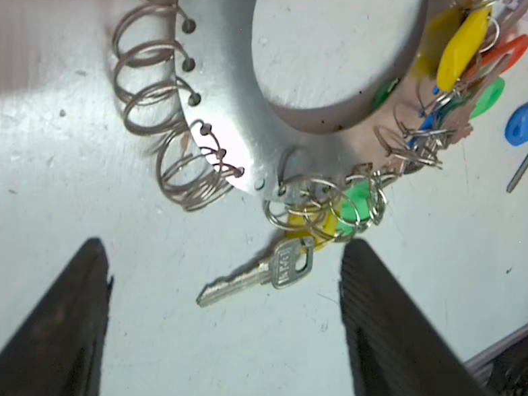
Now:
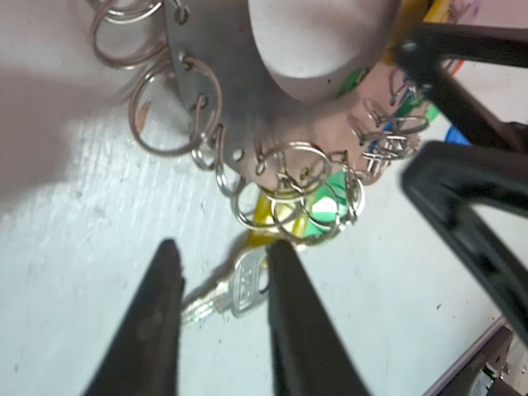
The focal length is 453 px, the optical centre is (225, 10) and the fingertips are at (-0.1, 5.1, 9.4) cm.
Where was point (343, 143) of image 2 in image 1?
[368, 154]
